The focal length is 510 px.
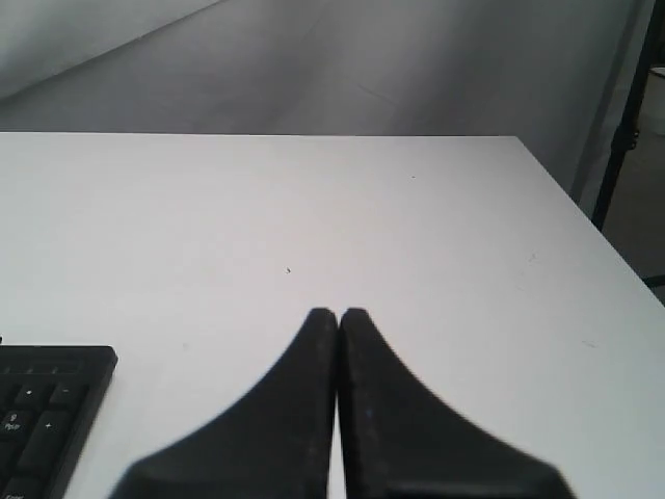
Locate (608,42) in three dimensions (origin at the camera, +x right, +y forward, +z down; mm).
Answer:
(455, 850, -308)

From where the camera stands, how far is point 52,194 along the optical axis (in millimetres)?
516

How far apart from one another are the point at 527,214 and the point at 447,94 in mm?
432

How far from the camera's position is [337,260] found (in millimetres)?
436

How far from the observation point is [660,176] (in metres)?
0.909

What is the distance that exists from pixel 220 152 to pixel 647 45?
0.658m

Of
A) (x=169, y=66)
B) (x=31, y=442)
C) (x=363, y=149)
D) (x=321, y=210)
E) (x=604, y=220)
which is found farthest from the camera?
(x=604, y=220)

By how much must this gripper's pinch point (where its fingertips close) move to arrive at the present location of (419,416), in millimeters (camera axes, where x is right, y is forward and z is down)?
(11, -49, -8)

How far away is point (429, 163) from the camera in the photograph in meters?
0.600

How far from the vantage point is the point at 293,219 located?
1.602 ft

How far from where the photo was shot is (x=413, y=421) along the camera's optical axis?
0.226 ft

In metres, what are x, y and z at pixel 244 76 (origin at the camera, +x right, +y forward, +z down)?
(-0.144, 0.855, -0.254)

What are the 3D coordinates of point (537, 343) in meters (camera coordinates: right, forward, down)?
(0.144, 0.361, 0.080)

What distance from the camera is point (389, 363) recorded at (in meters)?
0.089

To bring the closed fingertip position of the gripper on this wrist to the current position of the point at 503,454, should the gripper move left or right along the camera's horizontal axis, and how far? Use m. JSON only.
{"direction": "right", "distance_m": 0.018}

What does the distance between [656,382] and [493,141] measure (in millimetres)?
387

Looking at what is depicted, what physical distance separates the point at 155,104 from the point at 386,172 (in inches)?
19.29

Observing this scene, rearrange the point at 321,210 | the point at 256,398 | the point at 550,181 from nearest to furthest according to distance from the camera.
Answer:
1. the point at 256,398
2. the point at 321,210
3. the point at 550,181

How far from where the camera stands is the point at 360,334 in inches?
3.93

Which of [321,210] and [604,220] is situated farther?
[604,220]

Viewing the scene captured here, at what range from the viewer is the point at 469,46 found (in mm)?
842

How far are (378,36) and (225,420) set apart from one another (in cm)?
83.5

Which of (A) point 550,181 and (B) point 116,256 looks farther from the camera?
(A) point 550,181

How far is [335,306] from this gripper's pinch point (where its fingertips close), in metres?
0.269

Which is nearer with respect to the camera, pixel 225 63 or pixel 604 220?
pixel 225 63

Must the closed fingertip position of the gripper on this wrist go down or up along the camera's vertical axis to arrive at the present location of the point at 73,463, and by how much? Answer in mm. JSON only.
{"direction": "down", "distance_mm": 91}
